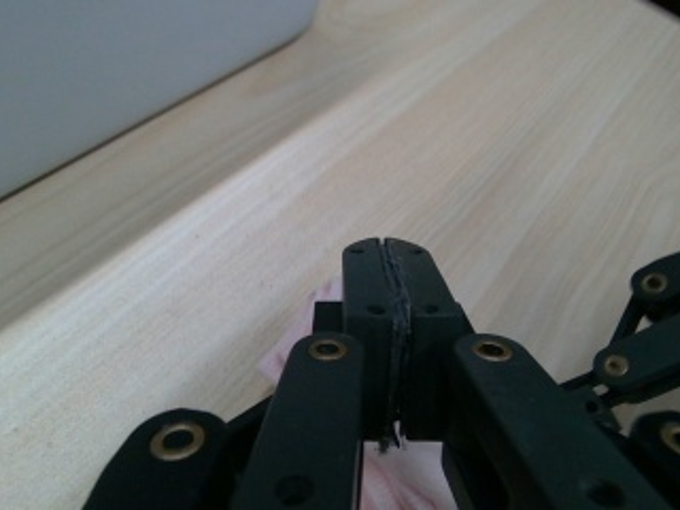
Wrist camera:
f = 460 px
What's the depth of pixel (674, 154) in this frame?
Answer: 25.0 cm
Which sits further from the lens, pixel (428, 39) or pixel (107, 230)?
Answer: Pixel (428, 39)
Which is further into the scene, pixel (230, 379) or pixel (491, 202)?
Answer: Pixel (491, 202)
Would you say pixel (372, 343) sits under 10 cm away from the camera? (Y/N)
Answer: Y
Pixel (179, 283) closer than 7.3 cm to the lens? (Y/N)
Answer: N
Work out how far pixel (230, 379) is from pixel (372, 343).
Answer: 9.2 cm
